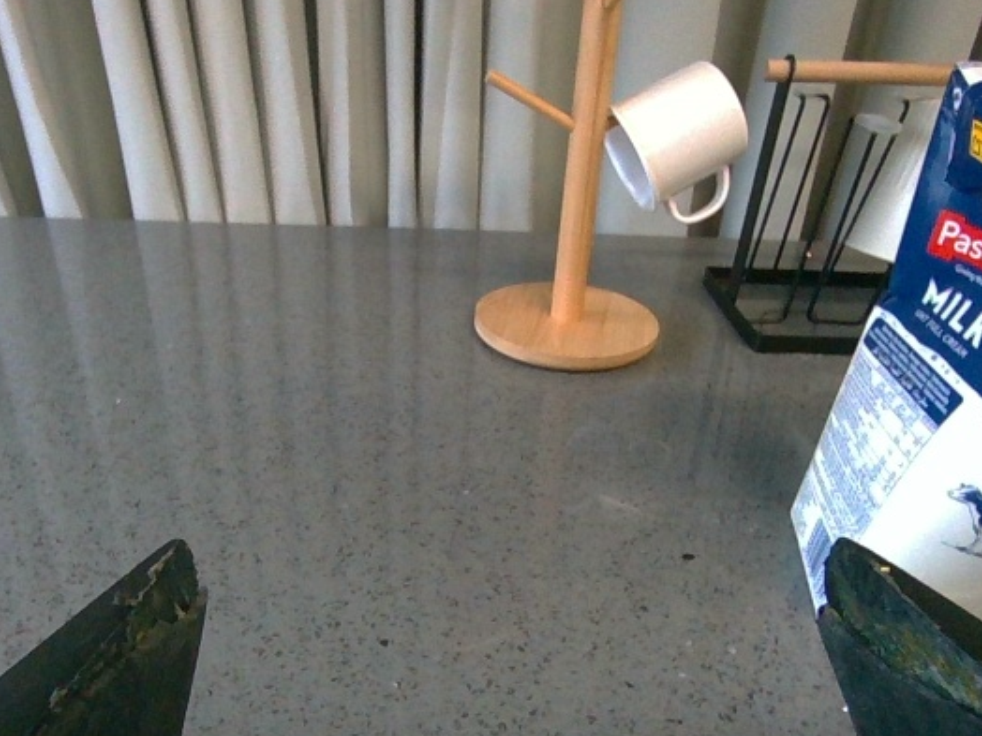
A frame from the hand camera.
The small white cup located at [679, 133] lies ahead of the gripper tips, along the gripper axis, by 380 mm.
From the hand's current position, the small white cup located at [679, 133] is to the right.
